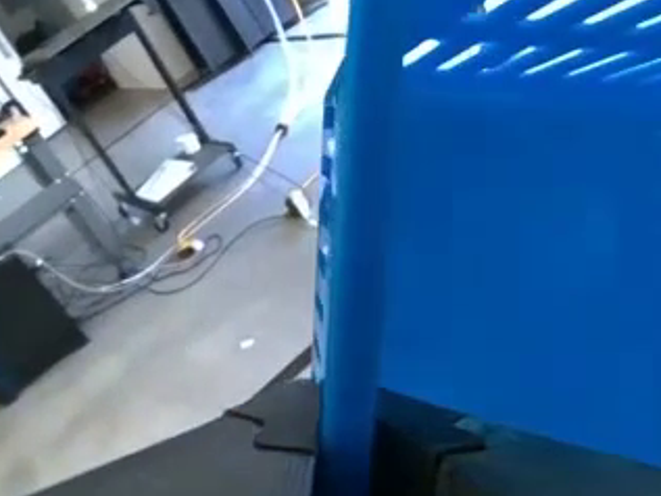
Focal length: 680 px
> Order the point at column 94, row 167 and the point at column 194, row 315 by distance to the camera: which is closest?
point at column 194, row 315
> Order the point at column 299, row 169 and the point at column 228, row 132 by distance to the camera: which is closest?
point at column 299, row 169
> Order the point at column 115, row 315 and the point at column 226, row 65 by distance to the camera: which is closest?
point at column 115, row 315
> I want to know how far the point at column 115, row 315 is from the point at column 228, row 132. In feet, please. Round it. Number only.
5
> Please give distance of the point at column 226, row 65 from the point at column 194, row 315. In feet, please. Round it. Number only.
10
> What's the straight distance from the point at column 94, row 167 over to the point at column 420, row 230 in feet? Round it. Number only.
13
